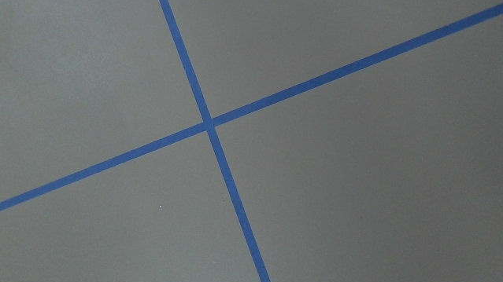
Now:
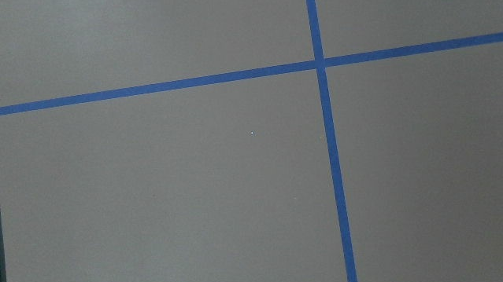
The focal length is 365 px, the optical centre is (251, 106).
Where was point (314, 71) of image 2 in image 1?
[205, 132]
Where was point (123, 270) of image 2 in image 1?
out of view
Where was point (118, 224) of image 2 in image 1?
out of view
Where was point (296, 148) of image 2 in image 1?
[204, 213]
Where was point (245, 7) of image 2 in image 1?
[129, 84]
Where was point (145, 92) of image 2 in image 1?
[56, 186]
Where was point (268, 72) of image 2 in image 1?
[162, 143]
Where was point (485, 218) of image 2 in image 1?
[403, 248]
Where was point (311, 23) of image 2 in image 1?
[192, 87]
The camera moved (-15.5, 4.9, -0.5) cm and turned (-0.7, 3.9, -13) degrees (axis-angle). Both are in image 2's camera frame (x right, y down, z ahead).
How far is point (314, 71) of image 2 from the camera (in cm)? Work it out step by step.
Same point in image 1: (205, 132)
Lens distortion: small
Without the rotation = (205, 132) rotated by (0.7, -3.9, 13) degrees = (176, 114)
Disparity in x = 176 - 314 = -138 px
Pixels from centre = 176 - 251 = -75 px
Depth = (focal length * move right - pixels from centre * move ahead) / disparity = (365 * (-15.5) - (-75) * (-0.5)) / (-138) = (-5657.5 - 37.5) / (-138) = -5695 / (-138) = 41.3 cm
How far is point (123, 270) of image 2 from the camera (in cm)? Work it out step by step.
Same point in image 1: out of view, so can't triangulate
Depth ≈ 42.0 cm
